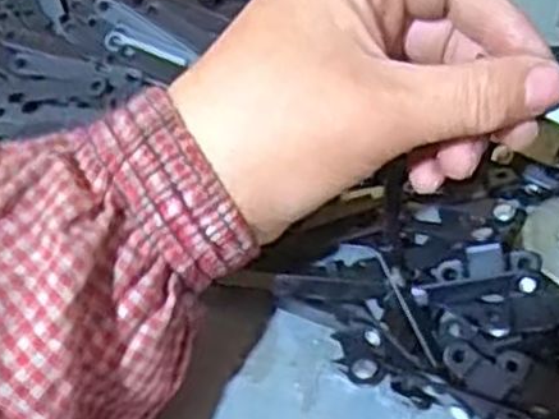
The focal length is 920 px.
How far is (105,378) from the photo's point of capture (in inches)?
9.87

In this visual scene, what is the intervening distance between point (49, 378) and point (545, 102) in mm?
153

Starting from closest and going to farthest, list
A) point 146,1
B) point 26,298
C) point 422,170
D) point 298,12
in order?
point 26,298 → point 298,12 → point 422,170 → point 146,1

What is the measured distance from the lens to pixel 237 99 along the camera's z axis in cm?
24.9

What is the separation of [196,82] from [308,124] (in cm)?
3.5

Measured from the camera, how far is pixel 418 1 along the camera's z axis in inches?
10.72

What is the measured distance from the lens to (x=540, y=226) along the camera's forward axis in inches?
12.64

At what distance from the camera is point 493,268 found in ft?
1.00

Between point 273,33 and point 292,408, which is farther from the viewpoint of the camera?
point 292,408

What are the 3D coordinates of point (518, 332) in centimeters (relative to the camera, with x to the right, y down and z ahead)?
(7.8, 4.0, 29.6)

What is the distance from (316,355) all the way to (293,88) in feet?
0.34

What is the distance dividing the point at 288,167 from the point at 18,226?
0.07 m

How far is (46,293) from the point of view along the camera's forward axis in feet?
0.76

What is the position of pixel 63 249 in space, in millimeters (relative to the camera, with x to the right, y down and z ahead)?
(-52, 10, 233)

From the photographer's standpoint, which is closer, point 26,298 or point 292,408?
point 26,298

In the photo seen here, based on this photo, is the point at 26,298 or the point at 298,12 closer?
the point at 26,298

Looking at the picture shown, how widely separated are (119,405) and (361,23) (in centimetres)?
12.4

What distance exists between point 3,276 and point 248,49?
8.6 centimetres

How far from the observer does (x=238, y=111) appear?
249 mm

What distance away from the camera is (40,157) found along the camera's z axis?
25.2cm

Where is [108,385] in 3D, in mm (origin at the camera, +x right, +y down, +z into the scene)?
(-45, 47, 251)

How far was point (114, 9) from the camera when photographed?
391mm

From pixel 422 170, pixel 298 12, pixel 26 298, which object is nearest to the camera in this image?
pixel 26 298
